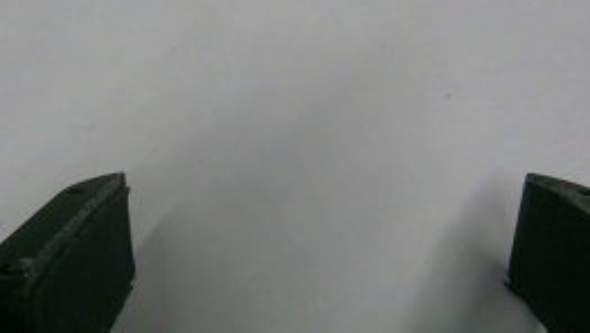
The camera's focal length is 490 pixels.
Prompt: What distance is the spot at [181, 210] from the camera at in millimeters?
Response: It's 122mm away.

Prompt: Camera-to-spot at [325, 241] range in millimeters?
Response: Somewhere near 120mm.

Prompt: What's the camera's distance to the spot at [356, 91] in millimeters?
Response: I'd say 135mm.

